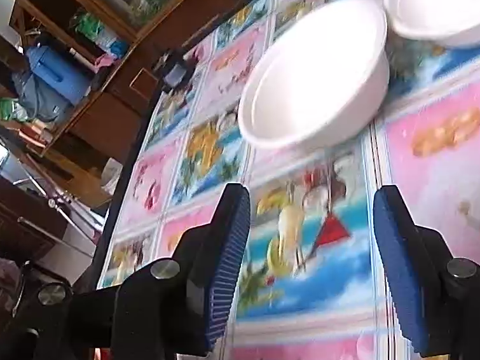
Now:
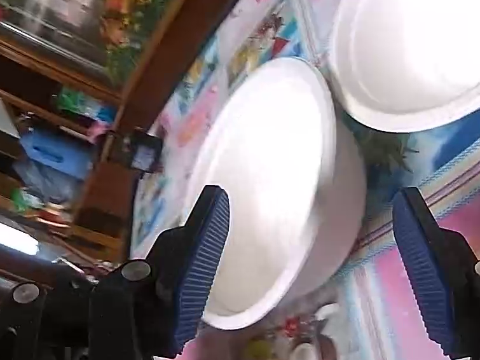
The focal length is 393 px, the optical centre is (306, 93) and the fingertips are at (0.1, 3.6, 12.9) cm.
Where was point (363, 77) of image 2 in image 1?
[403, 14]
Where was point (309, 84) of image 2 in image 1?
[369, 12]
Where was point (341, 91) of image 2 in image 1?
[389, 18]
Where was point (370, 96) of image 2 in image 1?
[405, 23]
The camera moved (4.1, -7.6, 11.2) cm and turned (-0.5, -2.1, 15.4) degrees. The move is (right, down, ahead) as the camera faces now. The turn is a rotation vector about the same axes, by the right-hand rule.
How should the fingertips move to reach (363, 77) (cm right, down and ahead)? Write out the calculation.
Match in image 1: (403, 14)
Lens distortion: small
Corrected for the turn = (403, 14) rotated by (0.5, 2.1, -15.4) degrees = (393, -15)
Shift in y = -15 − 77 = -92 px
Pixels from centre = -15 − 93 = -108 px
Depth = (focal length × move down − pixels from centre × move ahead) ÷ shift = (393 × (-7.6) − (-108) × 11.2) ÷ (-92) = (-2986.8 − (-1209.6)) ÷ (-92) = -1777.2 ÷ (-92) = 19.3 cm
Right of the camera = (x − centre x) × depth ÷ focal length = (363 − 306) × 19.3 ÷ 393 = 2.8 cm
Down from the camera = (y − centre y) × depth ÷ focal length = (77 − 93) × 19.3 ÷ 393 = -0.8 cm
From the fingertips = (right, down, depth) − fingertips = (2.8, -0.8, 19.3) − (0.1, 3.6, 12.9) = (2.7, -4.4, 6.4) cm
If I closed now, would that point be between the fingertips? no
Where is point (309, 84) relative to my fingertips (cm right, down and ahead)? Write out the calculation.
Match in image 1: (369, 12)
Lens distortion: small
Corrected for the turn = (369, 12) rotated by (0.5, 2.1, -15.4) degrees = (359, -8)
Shift in y = -8 − 84 = -92 px
Pixels from centre = -8 − 93 = -101 px
Depth = (focal length × move down − pixels from centre × move ahead) ÷ shift = (393 × (-7.6) − (-101) × 11.2) ÷ (-92) = (-2986.8 − (-1131.2)) ÷ (-92) = -1855.6 ÷ (-92) = 20.2 cm
Right of the camera = (x − centre x) × depth ÷ focal length = (309 − 306) × 20.2 ÷ 393 = 0.2 cm
Down from the camera = (y − centre y) × depth ÷ focal length = (84 − 93) × 20.2 ÷ 393 = -0.5 cm
From the fingertips = (right, down, depth) − fingertips = (0.2, -0.5, 20.2) − (0.1, 3.6, 12.9) = (0.1, -4.1, 7.3) cm
If I closed now, would that point be between the fingertips? no
